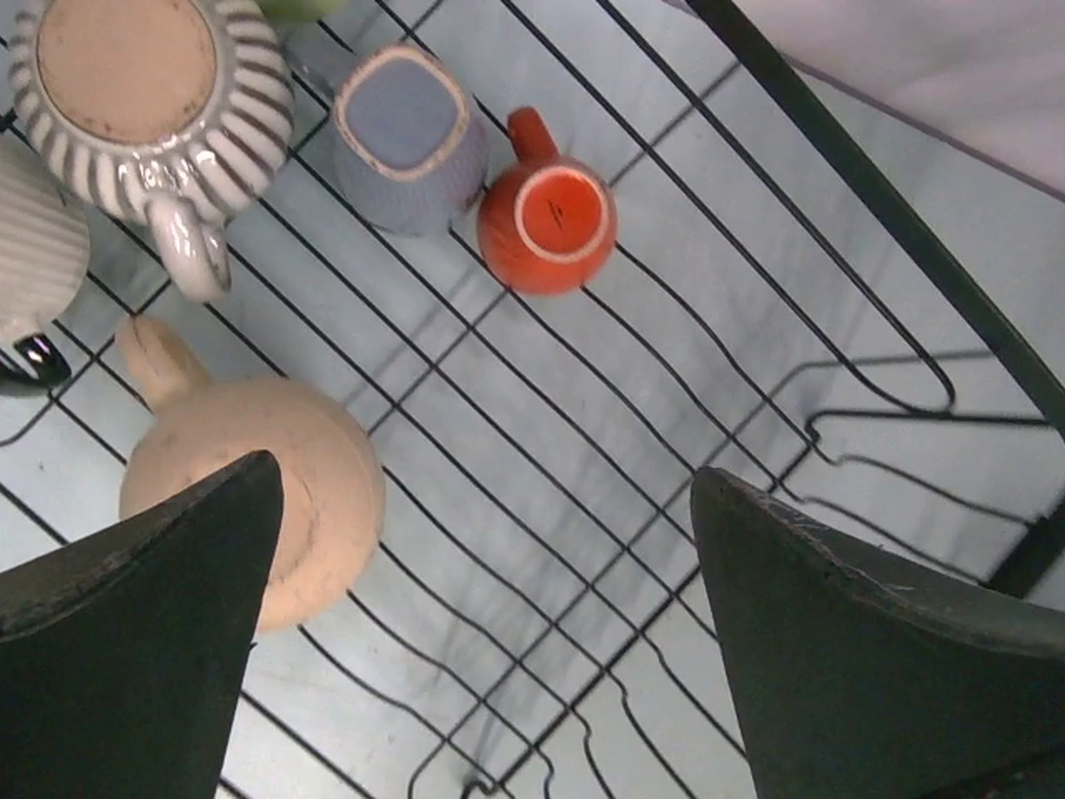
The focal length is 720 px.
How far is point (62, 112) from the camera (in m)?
0.246
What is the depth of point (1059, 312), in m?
0.406
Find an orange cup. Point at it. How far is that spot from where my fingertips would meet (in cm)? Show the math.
Where the fingertips would meet: pixel (482, 488), depth ≈ 14.9 cm
Orange cup: pixel (546, 220), depth ≈ 29.1 cm
Ahead = object depth - fingertip depth = 29.1 - 14.9 = 14.2 cm
Right of the fingertips ≈ 2.5 cm
Down from the fingertips ≈ -9.2 cm
Distance = sqrt(ahead^2 + right^2 + down^2) = sqrt(14.2^2 + 2.5^2 + (-9.2)^2) = 17.1 cm
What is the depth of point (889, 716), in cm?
7.5
